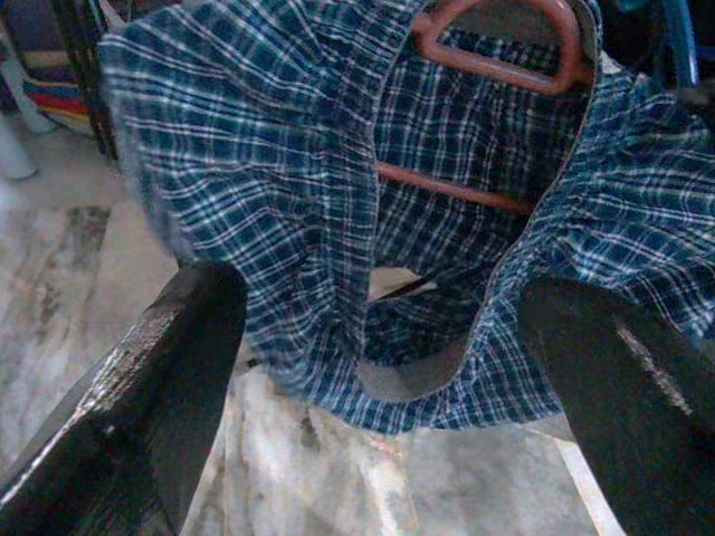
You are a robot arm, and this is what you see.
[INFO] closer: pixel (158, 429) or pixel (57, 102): Pixel (158, 429)
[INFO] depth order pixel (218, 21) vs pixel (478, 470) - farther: Pixel (478, 470)
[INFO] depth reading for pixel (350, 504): 759 millimeters
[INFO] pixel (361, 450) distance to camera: 818 millimeters
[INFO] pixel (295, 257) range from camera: 232 millimeters
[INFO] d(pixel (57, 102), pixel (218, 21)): 1157 millimeters
